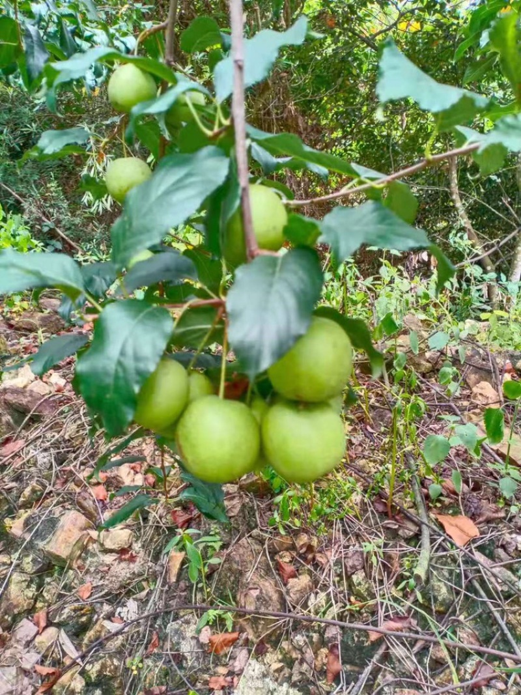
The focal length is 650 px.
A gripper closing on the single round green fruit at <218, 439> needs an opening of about 0.048m.
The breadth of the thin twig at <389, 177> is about 0.004m.
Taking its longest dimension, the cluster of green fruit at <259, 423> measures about 0.111m.
